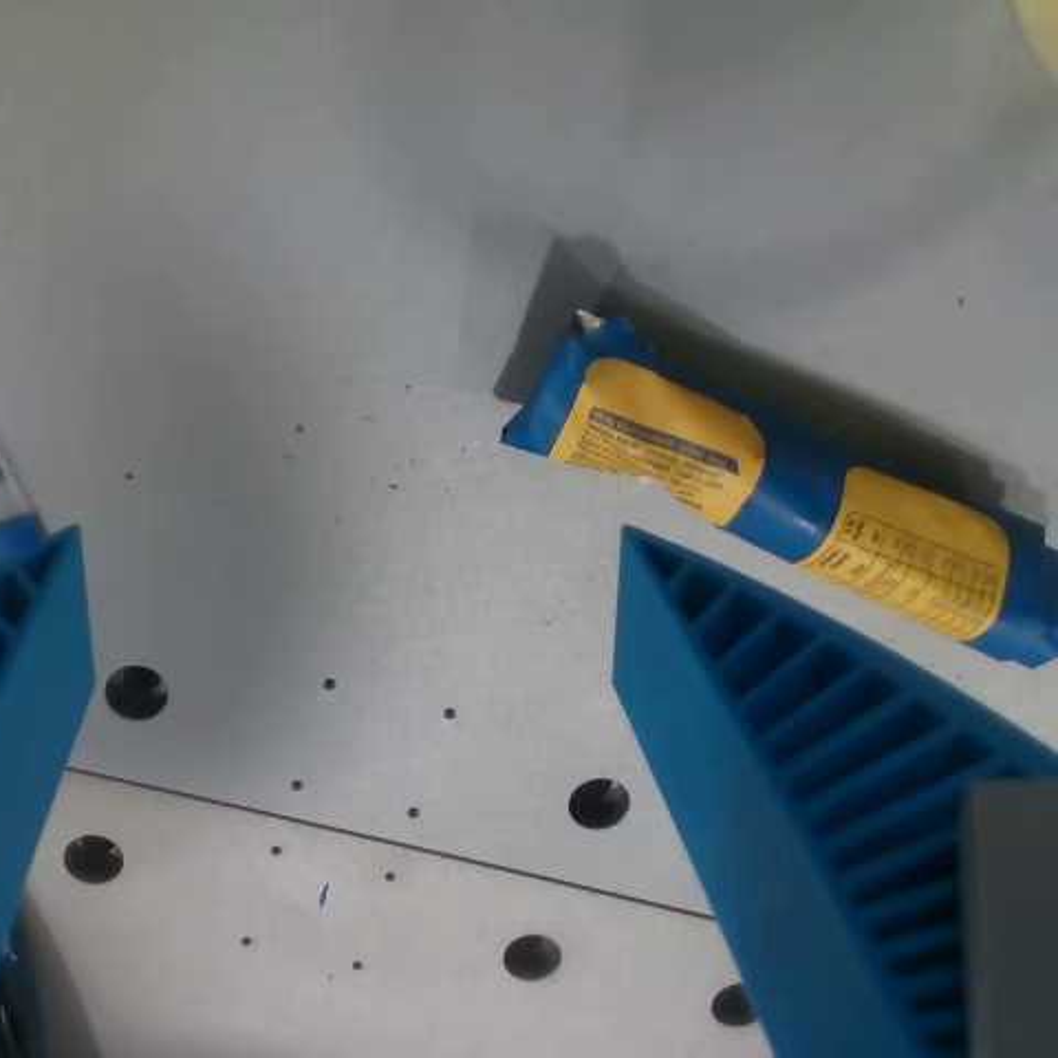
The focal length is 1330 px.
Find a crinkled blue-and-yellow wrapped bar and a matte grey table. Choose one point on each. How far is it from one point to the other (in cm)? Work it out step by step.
Crinkled blue-and-yellow wrapped bar: at (783, 497), depth: about 32.2 cm
Matte grey table: at (311, 331), depth: about 33.7 cm
Offset across the image: about 12.2 cm
Depth offset = 33.7 - 32.2 = 1.5 cm
Distance = sqrt(offset across the image^2 + depth offset^2) = sqrt(12.2^2 + 1.5^2) = 12.3 cm
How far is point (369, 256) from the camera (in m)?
0.329
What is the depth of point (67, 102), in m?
0.314
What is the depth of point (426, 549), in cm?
36.4
